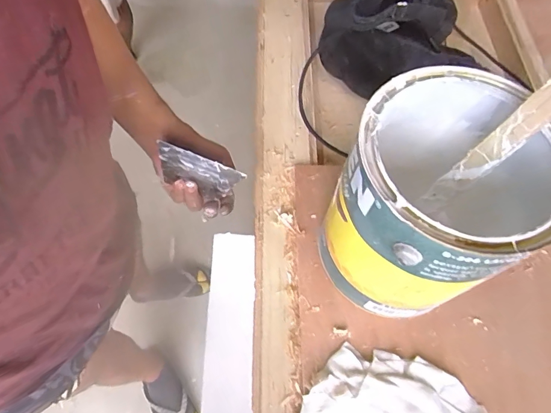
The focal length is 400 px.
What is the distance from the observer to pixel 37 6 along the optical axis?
0.227 metres

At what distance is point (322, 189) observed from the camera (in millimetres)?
516

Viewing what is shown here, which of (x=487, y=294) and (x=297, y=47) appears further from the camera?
(x=297, y=47)

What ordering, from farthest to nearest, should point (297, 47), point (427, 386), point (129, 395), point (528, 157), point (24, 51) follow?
point (129, 395) > point (297, 47) > point (427, 386) > point (528, 157) > point (24, 51)

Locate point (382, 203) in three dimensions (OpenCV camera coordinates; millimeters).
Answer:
(75, -2, 284)

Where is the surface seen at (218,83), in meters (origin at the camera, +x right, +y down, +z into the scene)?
(-0.326, -0.694, 2.250)

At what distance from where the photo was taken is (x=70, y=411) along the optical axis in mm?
1173

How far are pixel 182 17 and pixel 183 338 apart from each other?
1843mm

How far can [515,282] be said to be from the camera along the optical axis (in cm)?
46.3

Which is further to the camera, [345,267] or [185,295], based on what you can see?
[185,295]

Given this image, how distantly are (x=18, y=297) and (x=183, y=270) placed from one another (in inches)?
43.26

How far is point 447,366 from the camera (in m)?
0.420

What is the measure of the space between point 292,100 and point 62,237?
39.7 centimetres

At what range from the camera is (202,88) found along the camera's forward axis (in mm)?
2267

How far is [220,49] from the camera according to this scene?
2249 millimetres

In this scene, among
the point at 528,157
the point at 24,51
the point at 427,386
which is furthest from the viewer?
the point at 427,386

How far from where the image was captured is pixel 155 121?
49.6 cm

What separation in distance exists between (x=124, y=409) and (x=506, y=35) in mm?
1335

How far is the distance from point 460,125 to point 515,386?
0.881 feet

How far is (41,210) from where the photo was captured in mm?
273

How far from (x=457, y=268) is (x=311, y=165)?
277mm

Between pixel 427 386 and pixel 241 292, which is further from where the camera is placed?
pixel 241 292

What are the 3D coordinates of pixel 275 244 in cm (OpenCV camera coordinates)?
(0.0, 4.6, 49.0)
